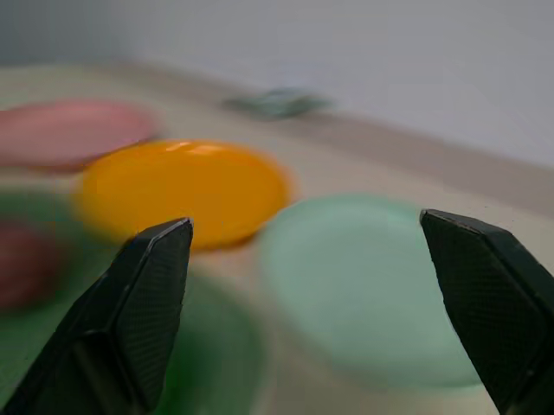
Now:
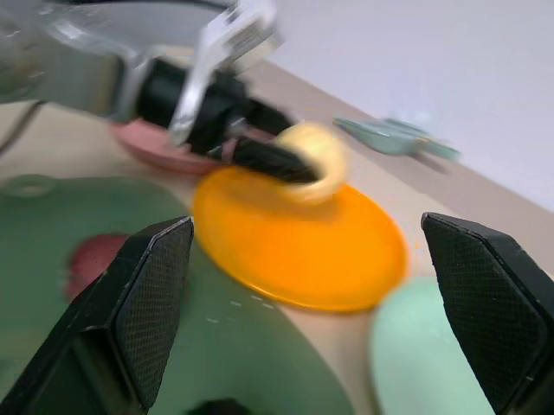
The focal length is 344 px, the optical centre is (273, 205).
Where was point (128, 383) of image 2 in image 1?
on the gripper
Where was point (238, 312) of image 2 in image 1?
hidden
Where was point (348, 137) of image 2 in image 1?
[236, 113]
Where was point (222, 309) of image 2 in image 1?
hidden
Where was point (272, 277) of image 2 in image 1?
hidden
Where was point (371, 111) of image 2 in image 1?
[257, 89]
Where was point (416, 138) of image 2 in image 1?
[296, 100]
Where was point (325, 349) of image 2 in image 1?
[224, 275]
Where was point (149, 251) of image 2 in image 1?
on the gripper
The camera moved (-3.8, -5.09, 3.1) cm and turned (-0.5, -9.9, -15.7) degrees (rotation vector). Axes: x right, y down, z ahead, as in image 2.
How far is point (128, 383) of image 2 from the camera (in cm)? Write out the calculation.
Match in image 1: it moves with the camera, so can't triangulate
Depth by eye ≈ 6.2 cm
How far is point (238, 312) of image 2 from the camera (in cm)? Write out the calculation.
Match in image 1: hidden, so can't triangulate
Depth by eye ≈ 22.6 cm
